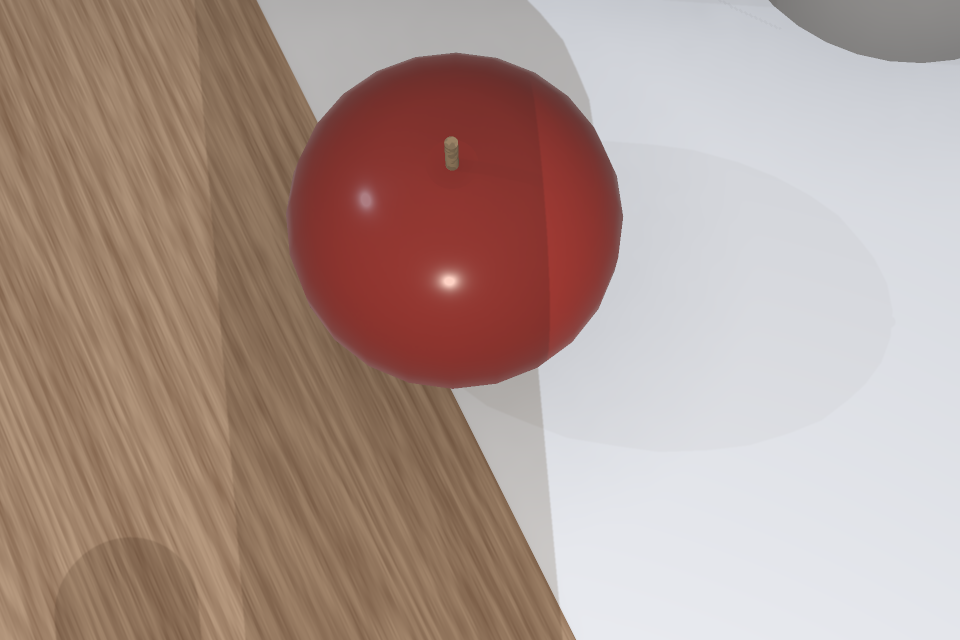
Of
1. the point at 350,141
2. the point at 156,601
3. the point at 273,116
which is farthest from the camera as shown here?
the point at 273,116

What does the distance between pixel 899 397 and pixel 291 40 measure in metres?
0.16

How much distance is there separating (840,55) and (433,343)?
0.438ft

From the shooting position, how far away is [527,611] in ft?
1.05

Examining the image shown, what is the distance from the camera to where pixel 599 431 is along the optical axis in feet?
1.09

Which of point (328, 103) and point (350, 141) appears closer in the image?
point (350, 141)

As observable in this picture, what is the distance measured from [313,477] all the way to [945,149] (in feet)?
0.53

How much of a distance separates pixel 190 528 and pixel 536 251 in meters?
0.10

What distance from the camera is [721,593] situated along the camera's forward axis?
1.056 feet

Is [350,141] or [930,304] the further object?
[930,304]

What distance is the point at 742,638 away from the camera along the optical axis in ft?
1.05

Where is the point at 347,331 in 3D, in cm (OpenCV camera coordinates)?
(-2.6, 0.2, 29.6)

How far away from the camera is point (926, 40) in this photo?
0.34m

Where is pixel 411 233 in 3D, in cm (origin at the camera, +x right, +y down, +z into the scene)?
(-1.3, -1.6, 28.0)

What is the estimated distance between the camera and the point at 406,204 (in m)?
0.28

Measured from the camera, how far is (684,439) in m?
0.33

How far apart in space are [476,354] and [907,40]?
132 millimetres

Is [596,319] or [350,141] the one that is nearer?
[350,141]

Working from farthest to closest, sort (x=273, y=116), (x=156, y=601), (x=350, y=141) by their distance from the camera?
1. (x=273, y=116)
2. (x=156, y=601)
3. (x=350, y=141)

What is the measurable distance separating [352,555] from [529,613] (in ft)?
0.13

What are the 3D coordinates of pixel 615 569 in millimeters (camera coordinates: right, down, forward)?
(29, 53, 323)

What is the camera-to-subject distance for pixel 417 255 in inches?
11.02

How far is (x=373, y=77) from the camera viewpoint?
0.30 meters
